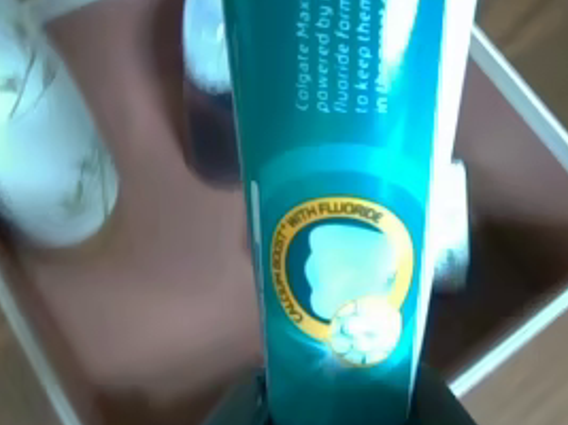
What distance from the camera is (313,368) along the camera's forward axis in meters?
0.069

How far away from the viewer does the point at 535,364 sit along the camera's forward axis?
1.018 feet

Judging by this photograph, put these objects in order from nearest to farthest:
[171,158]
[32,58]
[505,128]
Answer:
[32,58] → [505,128] → [171,158]

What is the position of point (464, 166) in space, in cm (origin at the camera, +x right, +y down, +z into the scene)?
(8.1, -2.1, 30.5)

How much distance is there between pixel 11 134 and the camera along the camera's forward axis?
0.617ft

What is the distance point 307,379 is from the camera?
70 millimetres

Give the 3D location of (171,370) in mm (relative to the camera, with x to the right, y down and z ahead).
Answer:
(-46, 65, 294)

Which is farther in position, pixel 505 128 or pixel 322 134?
pixel 505 128

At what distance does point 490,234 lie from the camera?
0.321m

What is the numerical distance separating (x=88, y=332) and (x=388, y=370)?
247mm

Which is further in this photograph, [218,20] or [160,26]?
[160,26]

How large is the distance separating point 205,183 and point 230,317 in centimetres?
6.3

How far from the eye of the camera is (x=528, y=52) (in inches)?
14.40

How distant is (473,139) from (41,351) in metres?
0.187

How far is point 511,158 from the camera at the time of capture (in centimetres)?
27.5

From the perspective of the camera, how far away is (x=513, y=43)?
36.6cm

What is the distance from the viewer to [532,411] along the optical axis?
0.997 feet

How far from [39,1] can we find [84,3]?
1.7 centimetres

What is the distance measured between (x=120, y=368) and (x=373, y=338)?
244mm

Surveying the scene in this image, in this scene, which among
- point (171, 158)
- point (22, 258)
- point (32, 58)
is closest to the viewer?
point (32, 58)

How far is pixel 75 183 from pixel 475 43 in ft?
0.503

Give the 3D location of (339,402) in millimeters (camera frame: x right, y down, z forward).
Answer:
(6, 19, 71)

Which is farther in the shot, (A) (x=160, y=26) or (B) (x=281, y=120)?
(A) (x=160, y=26)
